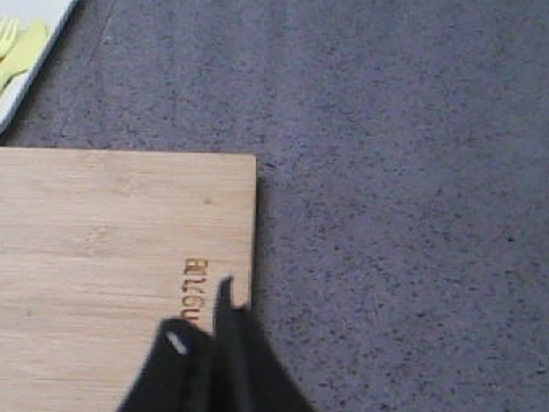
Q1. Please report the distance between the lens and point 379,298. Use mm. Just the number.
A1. 356

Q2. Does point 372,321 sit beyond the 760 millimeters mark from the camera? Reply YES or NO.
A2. NO

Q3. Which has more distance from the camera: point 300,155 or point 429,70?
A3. point 429,70

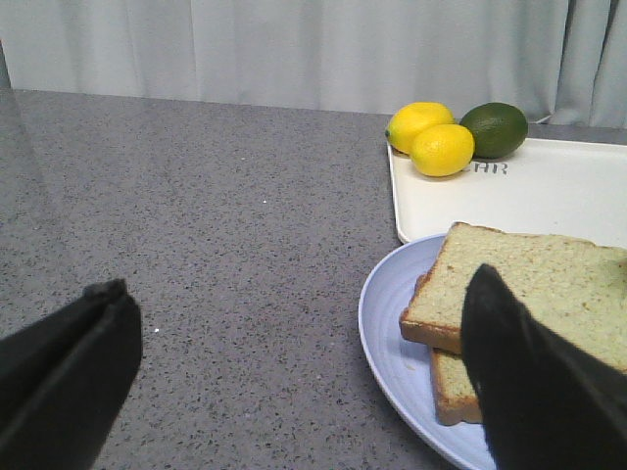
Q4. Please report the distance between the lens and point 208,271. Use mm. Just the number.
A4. 401

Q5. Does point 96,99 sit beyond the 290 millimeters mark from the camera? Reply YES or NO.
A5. YES

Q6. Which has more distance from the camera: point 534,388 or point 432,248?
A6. point 432,248

